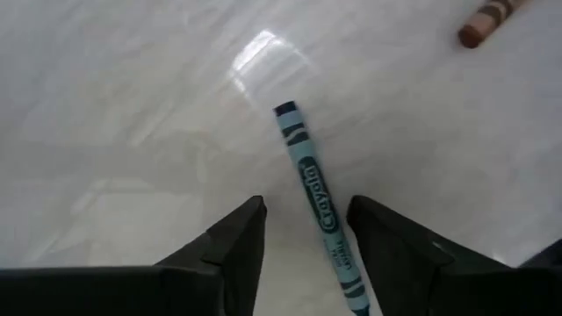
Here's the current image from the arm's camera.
Question: If the gripper and the brown-tipped paper-wrapped crayon seen at x=493, y=14 were listed in the camera's left-to-right order, would the brown-tipped paper-wrapped crayon seen at x=493, y=14 come last?
A. yes
B. no
Answer: A. yes

Question: If the brown-tipped paper-wrapped crayon seen at x=493, y=14 were stacked directly on top of the teal-grey crayon seen at x=290, y=118, which way would the brown-tipped paper-wrapped crayon seen at x=493, y=14 have to shift sideways in the image: left or right?
A. left
B. right
Answer: A. left

Question: Turn the image upside down: which of the teal-grey crayon seen at x=290, y=118 or the brown-tipped paper-wrapped crayon seen at x=493, y=14 would now appear higher?
A. the teal-grey crayon
B. the brown-tipped paper-wrapped crayon
Answer: A. the teal-grey crayon

